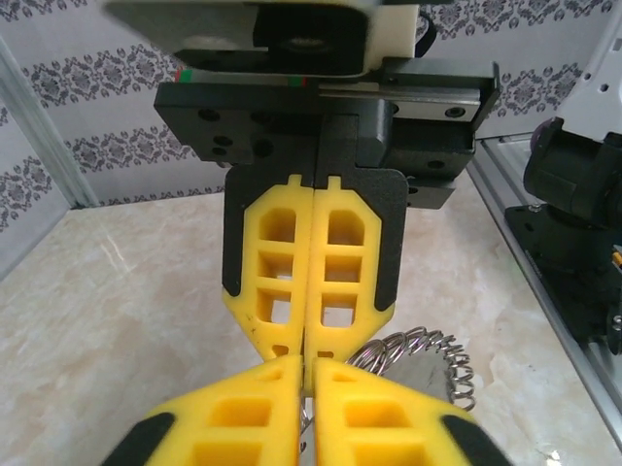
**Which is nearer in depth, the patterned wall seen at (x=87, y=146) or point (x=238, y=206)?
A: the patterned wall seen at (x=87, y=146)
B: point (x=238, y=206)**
B: point (x=238, y=206)

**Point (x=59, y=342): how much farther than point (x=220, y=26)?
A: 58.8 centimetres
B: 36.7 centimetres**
B: 36.7 centimetres

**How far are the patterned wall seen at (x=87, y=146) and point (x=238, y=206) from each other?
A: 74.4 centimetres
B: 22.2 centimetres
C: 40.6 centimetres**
A: 74.4 centimetres

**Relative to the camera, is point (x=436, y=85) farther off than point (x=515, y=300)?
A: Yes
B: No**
B: No

